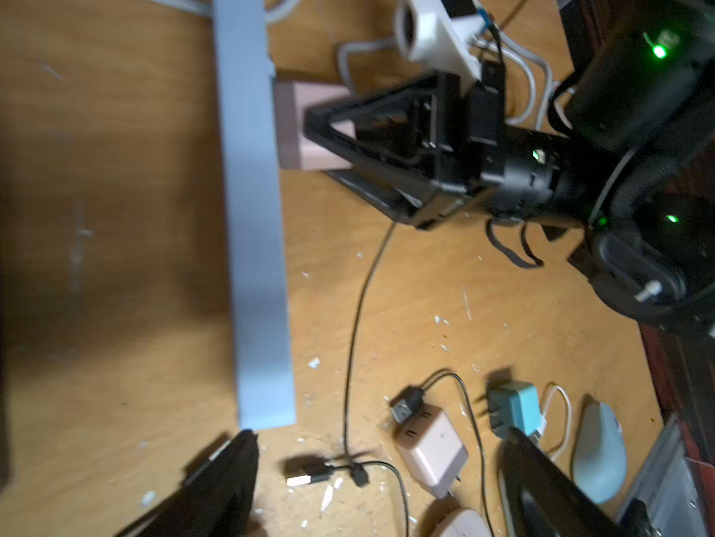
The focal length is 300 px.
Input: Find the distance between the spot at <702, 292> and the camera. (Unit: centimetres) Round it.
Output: ~14 cm.
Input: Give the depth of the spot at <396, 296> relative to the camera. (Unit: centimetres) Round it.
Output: ~25 cm.
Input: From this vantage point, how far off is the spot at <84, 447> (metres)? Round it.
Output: ~0.15 m.
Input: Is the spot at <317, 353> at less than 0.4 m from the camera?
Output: Yes.
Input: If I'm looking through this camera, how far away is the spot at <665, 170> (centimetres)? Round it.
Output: ~14 cm.
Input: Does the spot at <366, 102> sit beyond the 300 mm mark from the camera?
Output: No.
